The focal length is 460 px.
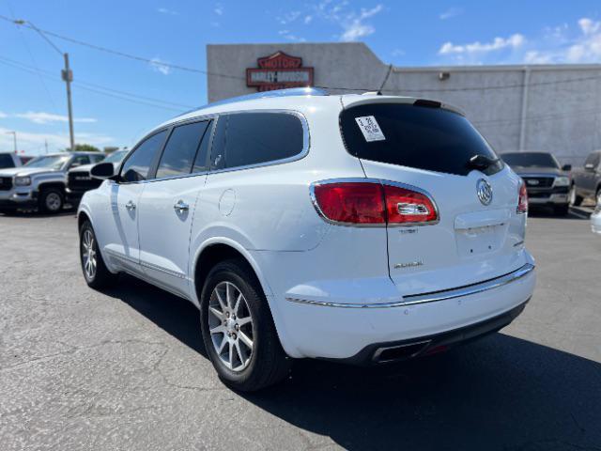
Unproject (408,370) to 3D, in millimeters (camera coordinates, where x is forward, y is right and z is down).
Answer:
(3139, 743, 994)

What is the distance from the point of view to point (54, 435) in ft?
7.94

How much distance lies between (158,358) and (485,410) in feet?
7.31

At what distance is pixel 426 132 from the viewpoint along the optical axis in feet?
8.66

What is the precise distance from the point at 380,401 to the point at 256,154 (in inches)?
65.6

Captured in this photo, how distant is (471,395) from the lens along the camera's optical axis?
9.22 ft

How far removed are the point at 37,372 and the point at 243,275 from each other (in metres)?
1.72

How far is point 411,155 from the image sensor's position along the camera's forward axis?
244cm

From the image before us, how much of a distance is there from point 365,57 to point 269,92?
22.2 m

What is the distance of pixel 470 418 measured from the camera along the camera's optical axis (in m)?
2.55

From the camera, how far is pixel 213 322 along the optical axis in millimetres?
3061

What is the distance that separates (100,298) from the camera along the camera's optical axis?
16.0ft

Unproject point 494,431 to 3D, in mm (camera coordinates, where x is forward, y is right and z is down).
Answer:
(2428, 1028, 1093)

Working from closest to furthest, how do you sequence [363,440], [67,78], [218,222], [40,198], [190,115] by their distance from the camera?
[363,440] < [218,222] < [190,115] < [40,198] < [67,78]

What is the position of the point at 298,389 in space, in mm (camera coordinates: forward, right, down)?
(2904, -15, 1039)

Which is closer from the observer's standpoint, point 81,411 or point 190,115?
point 81,411

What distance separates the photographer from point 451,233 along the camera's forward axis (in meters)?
2.39

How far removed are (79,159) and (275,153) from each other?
14.4 metres

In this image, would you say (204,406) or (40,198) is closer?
(204,406)

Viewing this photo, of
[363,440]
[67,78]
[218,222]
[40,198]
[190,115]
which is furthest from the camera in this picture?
[67,78]

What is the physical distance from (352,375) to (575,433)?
4.23 feet

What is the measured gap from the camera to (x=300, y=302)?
7.59 feet

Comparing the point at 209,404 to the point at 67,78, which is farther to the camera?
the point at 67,78
